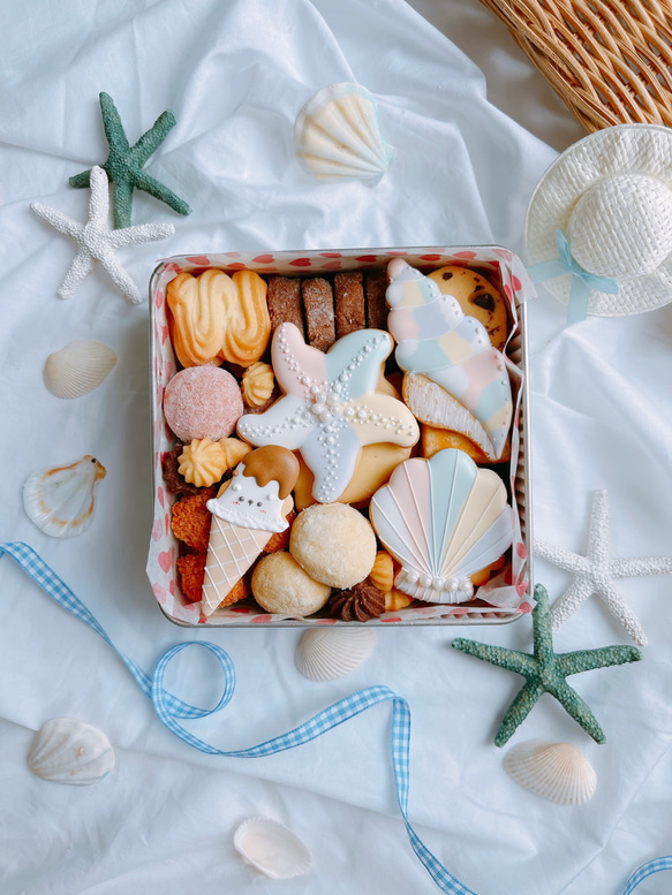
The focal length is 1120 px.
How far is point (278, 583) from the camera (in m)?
0.44
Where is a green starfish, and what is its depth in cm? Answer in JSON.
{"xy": [548, 672], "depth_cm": 47.5}
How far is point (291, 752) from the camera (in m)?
0.49
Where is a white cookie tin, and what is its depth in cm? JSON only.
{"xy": [323, 264], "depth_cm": 45.5}
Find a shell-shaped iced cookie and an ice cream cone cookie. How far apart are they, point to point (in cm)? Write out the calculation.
Shell-shaped iced cookie: at (448, 350), depth ≈ 43.9 cm
Ice cream cone cookie: at (247, 518), depth ≈ 43.4 cm
Offset across the image ≈ 10.3 cm
Depth offset = 43.9 - 43.4 = 0.5 cm
Distance = √(offset across the image² + depth offset²) = √(10.3² + 0.5²) = 10.3 cm
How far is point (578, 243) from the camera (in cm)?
45.5
